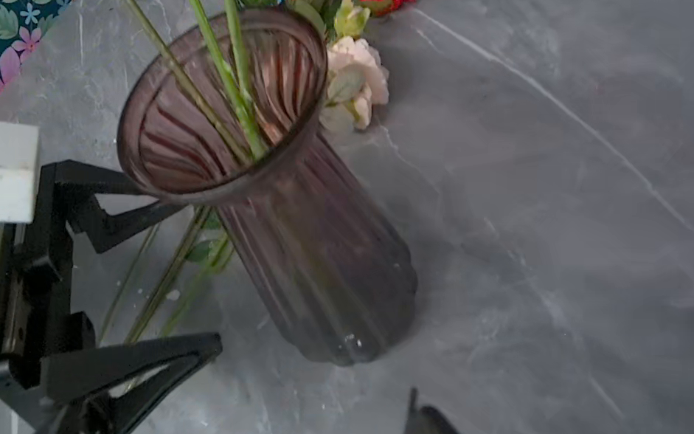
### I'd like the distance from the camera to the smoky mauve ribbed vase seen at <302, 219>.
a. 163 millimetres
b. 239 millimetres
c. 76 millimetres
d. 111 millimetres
b. 239 millimetres

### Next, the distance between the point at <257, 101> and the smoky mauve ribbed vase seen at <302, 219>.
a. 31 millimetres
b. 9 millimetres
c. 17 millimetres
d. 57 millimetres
d. 57 millimetres

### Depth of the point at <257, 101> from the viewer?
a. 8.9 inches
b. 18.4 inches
a. 8.9 inches

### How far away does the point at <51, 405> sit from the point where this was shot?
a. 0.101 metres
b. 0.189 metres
b. 0.189 metres

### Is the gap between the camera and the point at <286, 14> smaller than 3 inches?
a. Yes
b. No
b. No

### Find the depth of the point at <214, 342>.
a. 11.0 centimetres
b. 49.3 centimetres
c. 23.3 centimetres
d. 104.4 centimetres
c. 23.3 centimetres

